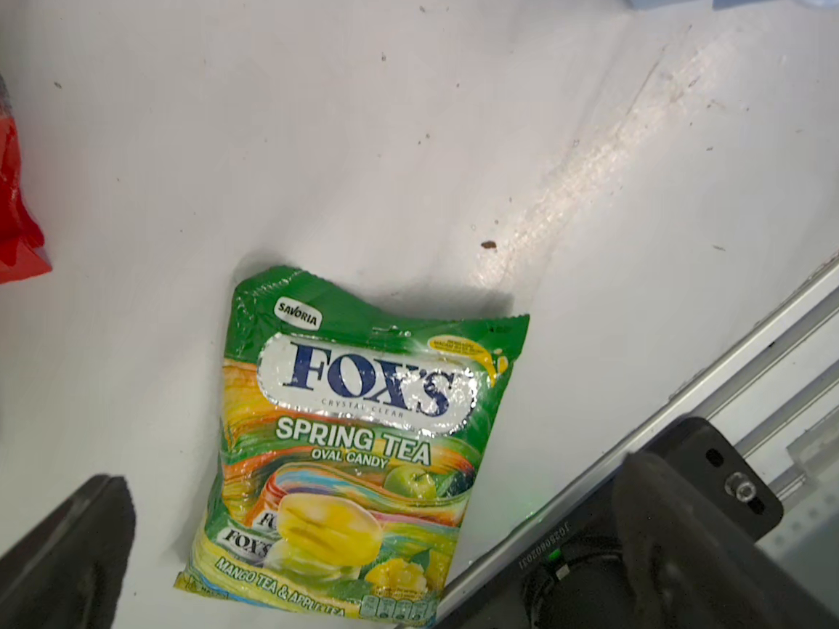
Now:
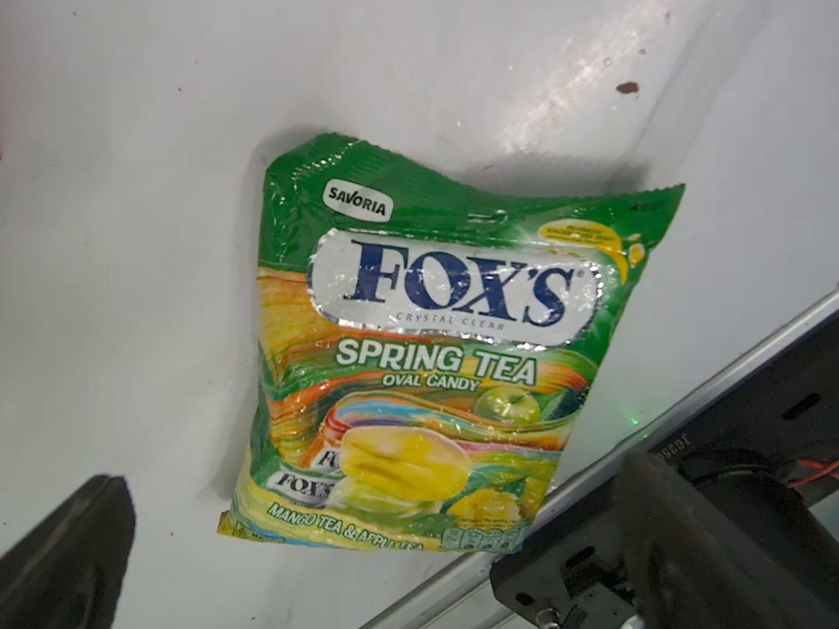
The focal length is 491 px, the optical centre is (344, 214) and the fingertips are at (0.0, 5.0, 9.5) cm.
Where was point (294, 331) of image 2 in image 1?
[245, 408]
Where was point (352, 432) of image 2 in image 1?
[287, 498]
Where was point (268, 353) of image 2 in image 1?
[225, 425]
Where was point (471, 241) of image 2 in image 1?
[378, 347]
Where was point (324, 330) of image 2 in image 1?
[267, 409]
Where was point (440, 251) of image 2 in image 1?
[354, 354]
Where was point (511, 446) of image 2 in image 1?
[414, 518]
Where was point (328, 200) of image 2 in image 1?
[278, 311]
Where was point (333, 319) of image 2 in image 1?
[274, 401]
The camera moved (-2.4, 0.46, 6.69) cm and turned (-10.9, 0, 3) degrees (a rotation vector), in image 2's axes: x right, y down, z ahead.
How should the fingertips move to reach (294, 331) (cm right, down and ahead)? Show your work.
Same point in image 1: (245, 408)
Lens distortion: small, but non-square pixels can throw off triangulation
Depth ≈ 16.7 cm
Right of the camera ≈ -1.7 cm
Down from the camera ≈ 3.7 cm
Offset = (right, down, depth) − fingertips = (-1.7, 3.7, 16.7) − (0.0, 5.0, 9.5) = (-1.7, -1.3, 7.2) cm
Between the fingers? no
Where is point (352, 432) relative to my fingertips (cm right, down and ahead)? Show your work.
Same point in image 1: (287, 498)
Lens distortion: small
Without the rotation = (287, 498) rotated by (10.9, 0, -3) degrees = (303, 387)
Disparity in x = 303 − 352 = -49 px
Pixels from centre = 303 − 344 = -41 px
Depth = (focal length × move right − pixels from centre × move ahead) / disparity = (491 × (-2.4) − (-41) × 6.69) / (-49) = (-1178.4 − (-274.29)) / (-49) = -904.11 / (-49) = 18.5 cm
Right of the camera ≈ 0.3 cm
Down from the camera ≈ 7.7 cm
Offset = (right, down, depth) − fingertips = (0.3, 7.7, 18.5) − (0.0, 5.0, 9.5) = (0.3, 2.7, 9.0) cm
Between the fingers? no
